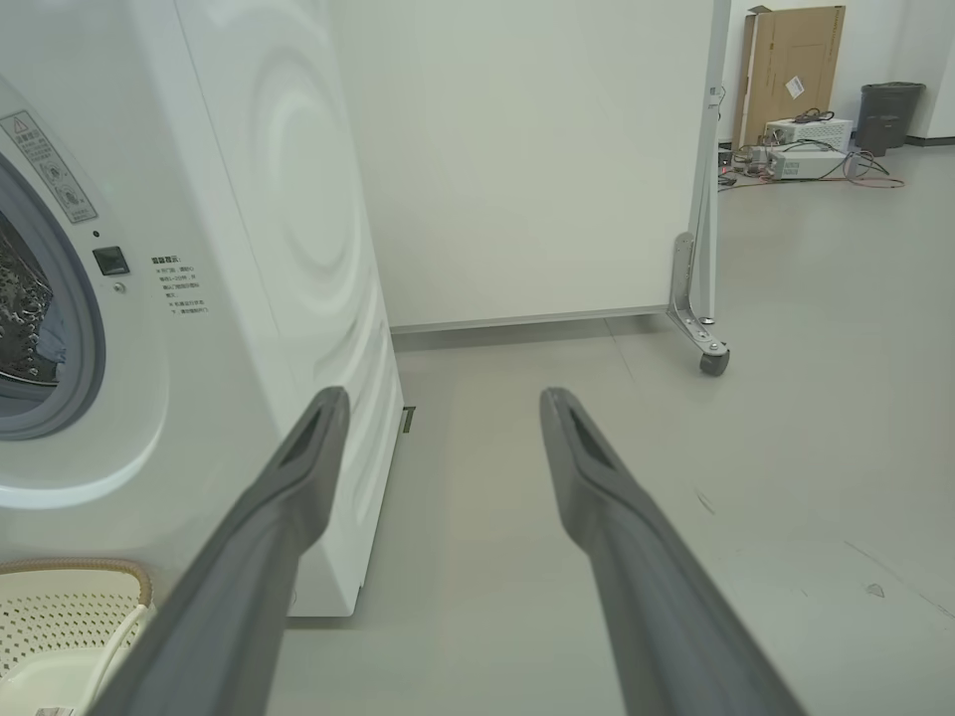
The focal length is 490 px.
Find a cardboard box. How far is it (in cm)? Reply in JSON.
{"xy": [790, 36], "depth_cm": 225.4}
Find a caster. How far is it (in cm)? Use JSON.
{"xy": [710, 361], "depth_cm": 91.9}
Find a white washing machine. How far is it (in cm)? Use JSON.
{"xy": [88, 289], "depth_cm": 39.2}
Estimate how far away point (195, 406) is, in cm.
41.7
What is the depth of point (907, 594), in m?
0.531
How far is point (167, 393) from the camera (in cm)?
41.3
